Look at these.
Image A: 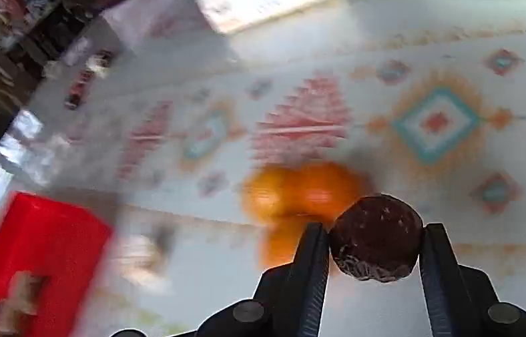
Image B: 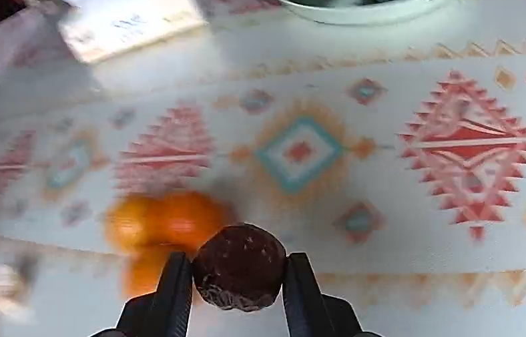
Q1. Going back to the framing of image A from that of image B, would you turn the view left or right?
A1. Left

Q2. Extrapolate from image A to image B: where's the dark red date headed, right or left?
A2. Left

